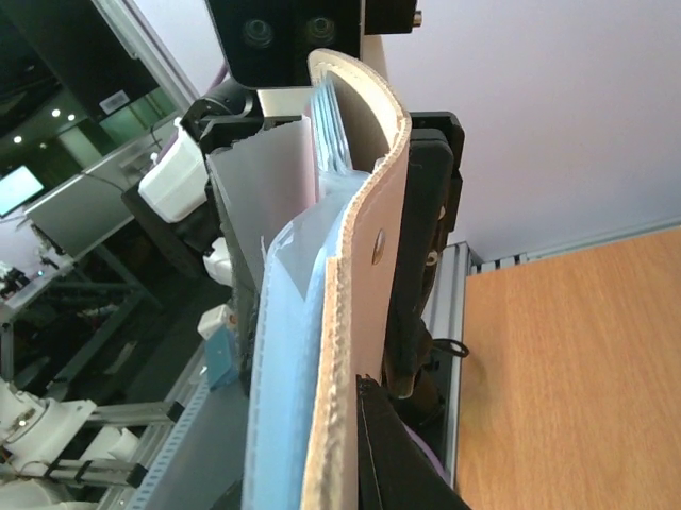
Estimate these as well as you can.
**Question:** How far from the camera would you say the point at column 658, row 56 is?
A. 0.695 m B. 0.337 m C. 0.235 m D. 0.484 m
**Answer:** D. 0.484 m

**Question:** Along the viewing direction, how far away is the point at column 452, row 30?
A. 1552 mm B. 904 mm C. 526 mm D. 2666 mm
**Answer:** C. 526 mm

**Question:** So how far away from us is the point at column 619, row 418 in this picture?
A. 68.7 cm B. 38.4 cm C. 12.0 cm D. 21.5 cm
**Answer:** B. 38.4 cm

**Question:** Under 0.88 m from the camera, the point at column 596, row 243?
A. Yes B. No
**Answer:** A. Yes

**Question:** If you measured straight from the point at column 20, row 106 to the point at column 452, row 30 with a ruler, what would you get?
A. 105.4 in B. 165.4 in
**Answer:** B. 165.4 in

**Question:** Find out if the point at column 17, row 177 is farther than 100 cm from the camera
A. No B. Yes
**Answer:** B. Yes

